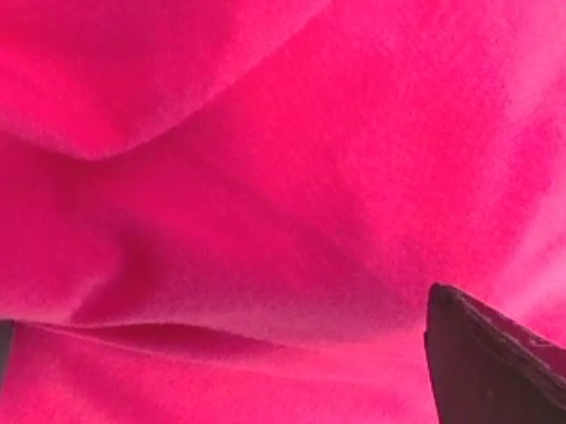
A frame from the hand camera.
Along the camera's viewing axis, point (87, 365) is 15.7 centimetres out.
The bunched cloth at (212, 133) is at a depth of 14.0 centimetres.
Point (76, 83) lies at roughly 12.1 centimetres from the camera.
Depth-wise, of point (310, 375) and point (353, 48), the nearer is point (353, 48).
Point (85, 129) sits 12.1 centimetres from the camera.
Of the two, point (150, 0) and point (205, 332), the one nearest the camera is point (150, 0).
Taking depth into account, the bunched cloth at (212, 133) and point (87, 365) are 6.0 centimetres apart.
